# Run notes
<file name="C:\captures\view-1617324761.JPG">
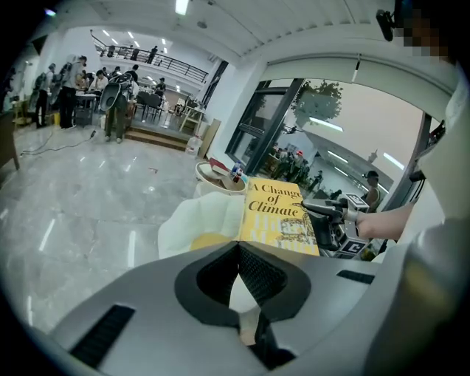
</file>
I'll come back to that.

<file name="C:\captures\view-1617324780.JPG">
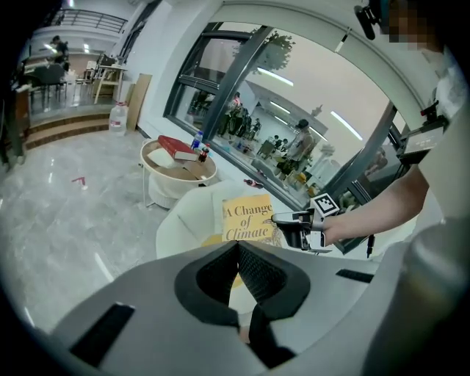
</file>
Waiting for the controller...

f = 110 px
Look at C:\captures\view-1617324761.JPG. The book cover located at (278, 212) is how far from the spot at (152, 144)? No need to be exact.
I'd say 8 ft.

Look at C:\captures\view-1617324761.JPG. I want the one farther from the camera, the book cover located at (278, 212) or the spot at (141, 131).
The spot at (141, 131), by depth.

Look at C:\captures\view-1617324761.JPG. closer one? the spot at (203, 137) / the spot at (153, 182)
The spot at (153, 182) is closer.

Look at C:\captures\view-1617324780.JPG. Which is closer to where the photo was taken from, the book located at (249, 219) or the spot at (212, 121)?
The book located at (249, 219) is the nearer one.

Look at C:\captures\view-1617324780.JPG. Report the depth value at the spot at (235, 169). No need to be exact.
Maybe 4 ft.

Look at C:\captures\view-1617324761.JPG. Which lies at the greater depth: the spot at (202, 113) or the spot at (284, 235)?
the spot at (202, 113)

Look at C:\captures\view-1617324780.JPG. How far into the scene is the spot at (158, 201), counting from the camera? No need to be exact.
2 ft or so.

